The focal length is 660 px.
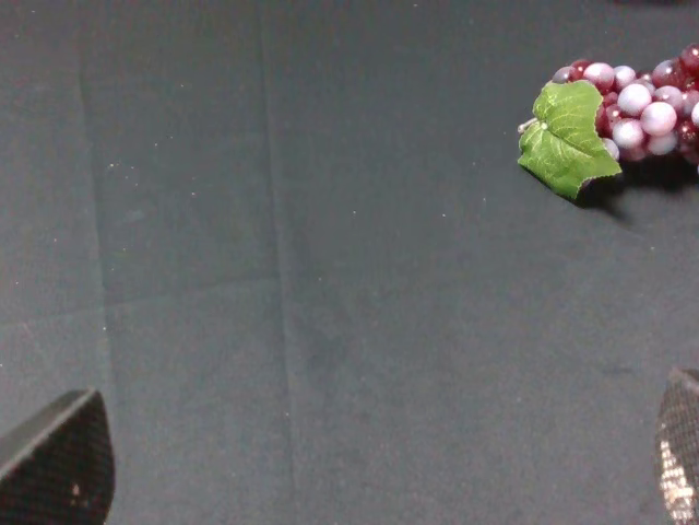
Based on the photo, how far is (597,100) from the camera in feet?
1.194

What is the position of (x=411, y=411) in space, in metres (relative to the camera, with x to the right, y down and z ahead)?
(0.029, 0.075, 0.342)

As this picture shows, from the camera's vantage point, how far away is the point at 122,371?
351 millimetres

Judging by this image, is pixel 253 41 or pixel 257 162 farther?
pixel 253 41

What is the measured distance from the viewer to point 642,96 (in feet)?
1.219

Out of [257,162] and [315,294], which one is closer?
[315,294]

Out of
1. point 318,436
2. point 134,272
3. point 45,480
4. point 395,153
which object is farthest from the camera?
point 395,153

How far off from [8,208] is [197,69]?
0.154m

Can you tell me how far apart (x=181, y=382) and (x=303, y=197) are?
133mm

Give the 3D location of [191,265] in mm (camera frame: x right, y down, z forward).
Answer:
(-95, -1, 384)

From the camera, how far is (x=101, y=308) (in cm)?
36.9

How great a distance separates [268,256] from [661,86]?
0.246m

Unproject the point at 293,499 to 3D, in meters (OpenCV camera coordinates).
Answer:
(-0.030, 0.112, 0.320)

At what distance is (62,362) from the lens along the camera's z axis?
353 millimetres

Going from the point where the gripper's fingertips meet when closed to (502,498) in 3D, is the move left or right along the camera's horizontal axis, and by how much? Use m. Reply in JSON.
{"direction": "right", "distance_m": 0.068}

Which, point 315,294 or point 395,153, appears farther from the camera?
point 395,153

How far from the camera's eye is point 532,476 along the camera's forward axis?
1.073 ft

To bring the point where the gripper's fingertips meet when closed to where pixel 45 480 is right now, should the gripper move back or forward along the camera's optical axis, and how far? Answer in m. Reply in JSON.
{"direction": "back", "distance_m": 0.021}

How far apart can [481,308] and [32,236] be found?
0.264m

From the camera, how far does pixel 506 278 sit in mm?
383

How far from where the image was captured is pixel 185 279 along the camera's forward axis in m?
0.379

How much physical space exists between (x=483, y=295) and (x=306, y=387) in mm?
113

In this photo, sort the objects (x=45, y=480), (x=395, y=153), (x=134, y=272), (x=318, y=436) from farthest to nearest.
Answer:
1. (x=395, y=153)
2. (x=134, y=272)
3. (x=318, y=436)
4. (x=45, y=480)

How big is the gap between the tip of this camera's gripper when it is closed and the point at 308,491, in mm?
214

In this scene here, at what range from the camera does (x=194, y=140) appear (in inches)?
16.93

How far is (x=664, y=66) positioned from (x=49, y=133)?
379 millimetres

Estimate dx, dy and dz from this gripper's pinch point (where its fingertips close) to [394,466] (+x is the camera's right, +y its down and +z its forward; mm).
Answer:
(16, 68, 205)
